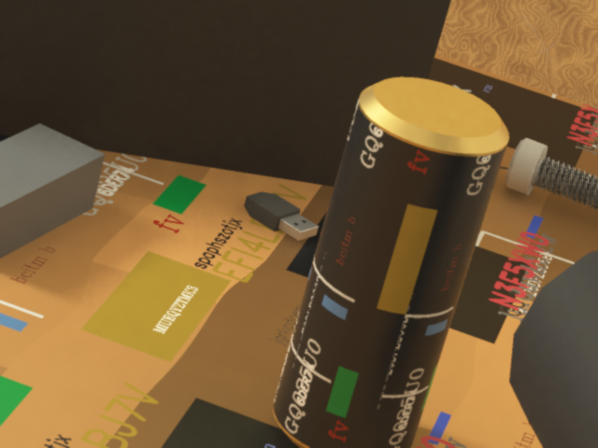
The camera's distance to the USB stick at column 278, row 215 is greater than its distance to the can at column 389, row 265 by 19 centimeters.
The depth at the point at column 521, row 430 is 86 centimeters.
The image puts the point at column 542, row 181 at a depth of 104 centimeters.
Measured from the camera, the point at column 147, row 150 is 99 centimeters away.
The point at column 540, row 179 lies at roughly 104 centimeters from the camera.
The point at column 83, row 206 is at a depth of 92 centimeters.
Relative to the point at column 312, row 395, the point at column 143, row 38 is further back by 17 centimeters.
Straight-line distance, the point at column 143, row 38 to the point at column 540, row 179: 21 centimeters.
